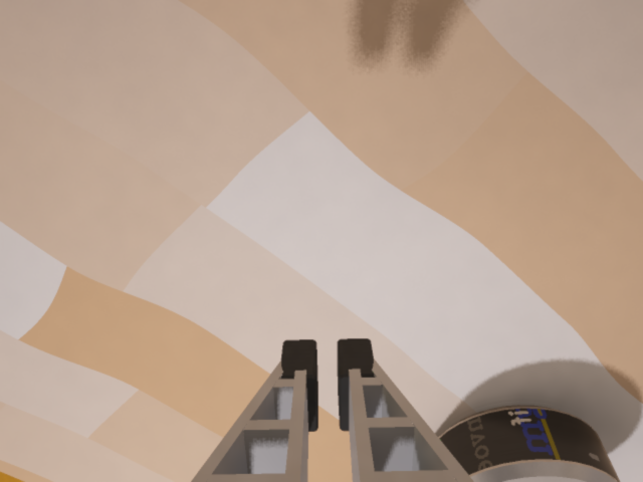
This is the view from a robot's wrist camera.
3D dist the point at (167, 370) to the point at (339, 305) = 8.9 cm.
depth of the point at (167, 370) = 22.7 cm.
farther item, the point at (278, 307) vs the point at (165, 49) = The point at (278, 307).
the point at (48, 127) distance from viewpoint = 16.2 cm.
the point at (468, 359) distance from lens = 21.5 cm.
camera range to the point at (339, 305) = 20.1 cm.
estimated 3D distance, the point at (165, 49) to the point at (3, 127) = 6.4 cm.
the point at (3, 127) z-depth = 16.3 cm.
